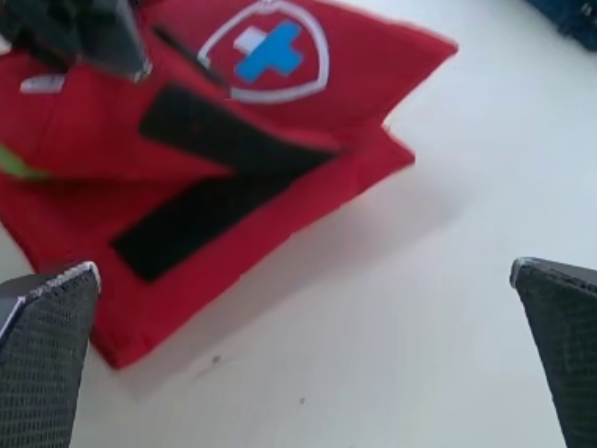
Query: Straight-line distance, pixel (137,257) to the pouch at (271,52)?
[A] 11 cm
[B] 7 cm
[C] 20 cm
Result: A
Query: Would the pouch at (271,52) be more than 70 cm from the camera in this shot?
[A] No
[B] Yes
Result: A
Query: How far is pixel (322,299) from where the picture was taken?
[A] 27 cm
[B] 16 cm
Result: A
Query: Estimate how far from the lens pixel (69,270) is.
[A] 9 cm
[B] 16 cm
Result: A
Query: How far away does pixel (285,138) sit from the point where this was shot?
[A] 37 cm
[B] 11 cm
[C] 25 cm
[D] 17 cm
Result: C
Query: the depth at pixel (163,415)?
[A] 21 cm
[B] 15 cm
Result: A
Query: Quick one: depth of pixel (456,216)?
[A] 68 cm
[B] 33 cm
[C] 16 cm
[D] 8 cm
Result: B
